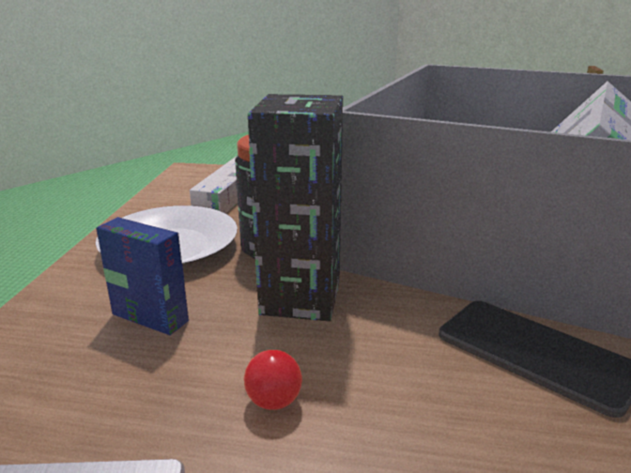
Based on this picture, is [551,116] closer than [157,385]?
No

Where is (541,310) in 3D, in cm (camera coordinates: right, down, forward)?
(20.6, 6.7, 52.4)

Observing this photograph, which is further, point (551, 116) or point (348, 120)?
point (551, 116)

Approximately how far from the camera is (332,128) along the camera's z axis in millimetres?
440

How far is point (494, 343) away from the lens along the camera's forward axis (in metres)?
0.48

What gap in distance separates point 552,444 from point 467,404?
6.1 centimetres

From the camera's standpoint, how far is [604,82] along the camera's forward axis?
0.69 meters

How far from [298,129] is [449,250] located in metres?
0.20

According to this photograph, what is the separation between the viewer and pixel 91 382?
1.448 feet

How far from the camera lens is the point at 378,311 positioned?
0.54 meters

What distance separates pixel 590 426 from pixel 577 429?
1.1 cm

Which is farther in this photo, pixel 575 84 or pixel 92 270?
pixel 575 84

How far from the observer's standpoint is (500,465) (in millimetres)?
373

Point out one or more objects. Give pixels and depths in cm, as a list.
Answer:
- phone (547, 357): 46.2 cm
- box (297, 203): 47.2 cm
- ball (272, 379): 39.4 cm

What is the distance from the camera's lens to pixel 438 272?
0.56 m

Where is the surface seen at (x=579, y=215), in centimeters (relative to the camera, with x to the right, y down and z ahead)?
(21.8, -1.7, 47.6)

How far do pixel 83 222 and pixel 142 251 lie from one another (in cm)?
229.0

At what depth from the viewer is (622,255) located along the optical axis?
1.556 ft
